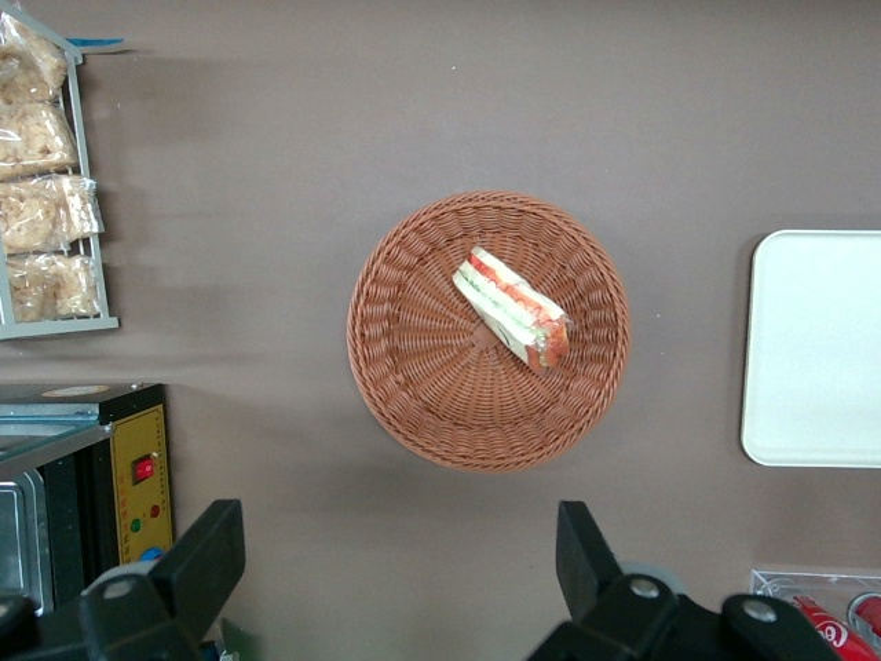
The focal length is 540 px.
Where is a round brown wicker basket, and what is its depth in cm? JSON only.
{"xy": [415, 400], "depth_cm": 59.9}
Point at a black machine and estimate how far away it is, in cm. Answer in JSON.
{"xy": [131, 475], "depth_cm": 54.9}
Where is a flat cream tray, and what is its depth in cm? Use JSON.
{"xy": [819, 346], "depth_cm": 59.2}
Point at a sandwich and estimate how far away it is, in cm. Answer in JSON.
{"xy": [512, 307], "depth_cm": 49.9}
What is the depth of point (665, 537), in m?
0.623
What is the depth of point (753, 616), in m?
0.094
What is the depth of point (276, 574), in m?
0.644
